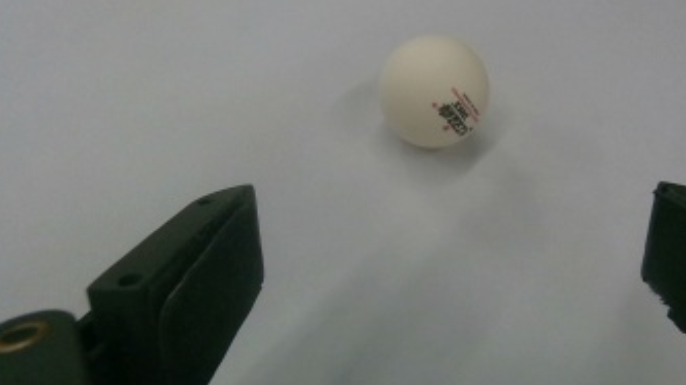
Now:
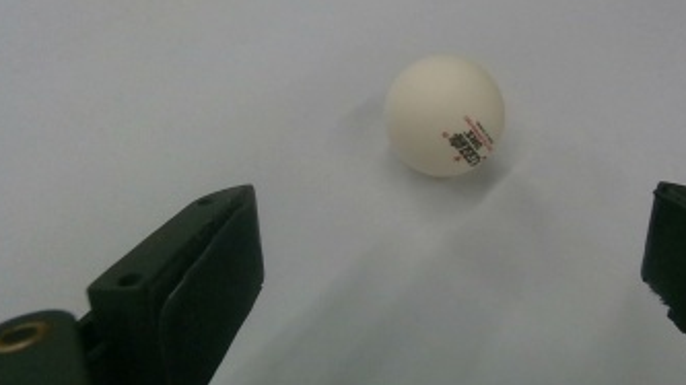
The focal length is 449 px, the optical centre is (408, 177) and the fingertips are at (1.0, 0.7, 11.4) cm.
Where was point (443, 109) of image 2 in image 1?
[432, 82]
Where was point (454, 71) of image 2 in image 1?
[442, 47]
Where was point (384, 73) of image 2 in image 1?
[377, 57]
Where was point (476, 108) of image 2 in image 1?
[463, 81]
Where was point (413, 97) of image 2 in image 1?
[404, 72]
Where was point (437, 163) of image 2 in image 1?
[427, 134]
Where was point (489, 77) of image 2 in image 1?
[475, 54]
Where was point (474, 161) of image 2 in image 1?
[462, 131]
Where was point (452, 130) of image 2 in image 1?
[440, 101]
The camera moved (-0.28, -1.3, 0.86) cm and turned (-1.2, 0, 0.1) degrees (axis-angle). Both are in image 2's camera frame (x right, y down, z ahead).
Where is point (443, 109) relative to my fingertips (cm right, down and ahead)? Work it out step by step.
Match in image 1: (432, 82)
Lens distortion: small
With the camera's turn undone = (432, 82) rotated by (1.2, 0, -0.1) degrees = (432, 72)
Shift in y = 72 − 109 = -37 px
Pixels from centre = 72 − 177 = -105 px
Depth = (focal length × move down − pixels from centre × move ahead) ÷ shift = (449 × (-1.3) − (-105) × 0.86) ÷ (-37) = (-583.7 − (-90.3)) ÷ (-37) = -493.4 ÷ (-37) = 13.3 cm
Right of the camera = (x − centre x) × depth ÷ focal length = (443 − 408) × 13.3 ÷ 449 = 1.0 cm
Down from the camera = (y − centre y) × depth ÷ focal length = (109 − 177) × 13.3 ÷ 449 = -2.0 cm
Offset = (right, down, depth) − fingertips = (1.0, -2.0, 13.3) − (1.0, 0.7, 11.4) = (0.0, -2.7, 1.9) cm
Between the fingers? no
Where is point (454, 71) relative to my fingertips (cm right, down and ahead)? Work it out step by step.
Match in image 1: (442, 47)
Lens distortion: small
With the camera's turn undone = (442, 47) rotated by (1.2, 0, -0.1) degrees = (442, 37)
Shift in y = 37 − 71 = -34 px
Pixels from centre = 37 − 177 = -140 px
Depth = (focal length × move down − pixels from centre × move ahead) ÷ shift = (449 × (-1.3) − (-140) × 0.86) ÷ (-34) = (-583.7 − (-120.4)) ÷ (-34) = -463.3 ÷ (-34) = 13.6 cm
Right of the camera = (x − centre x) × depth ÷ focal length = (454 − 408) × 13.6 ÷ 449 = 1.4 cm
Down from the camera = (y − centre y) × depth ÷ focal length = (71 − 177) × 13.6 ÷ 449 = -3.2 cm
Offset = (right, down, depth) − fingertips = (1.4, -3.2, 13.6) − (1.0, 0.7, 11.4) = (0.4, -3.9, 2.2) cm
Between the fingers? no
